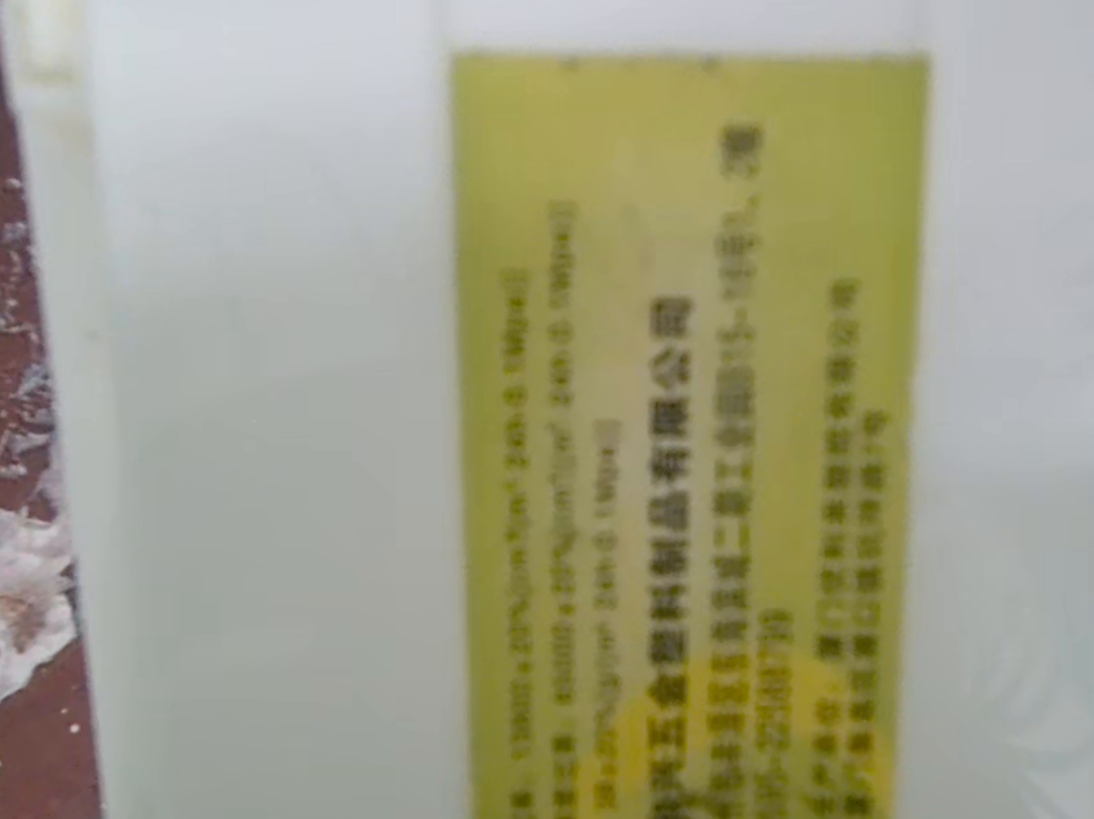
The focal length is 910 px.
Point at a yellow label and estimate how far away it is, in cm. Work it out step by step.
Location: (688, 203)
Opposite edges: (472, 702), (894, 702)
Size in the image = 894 - 472 = 422 px
Physical size ~ 3.0 cm
Depth = focal length * physical size / size in the image = 910 * 3.0 / 422 = 6.5 cm
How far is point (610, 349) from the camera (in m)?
0.061
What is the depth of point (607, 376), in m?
0.061
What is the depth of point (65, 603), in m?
0.161
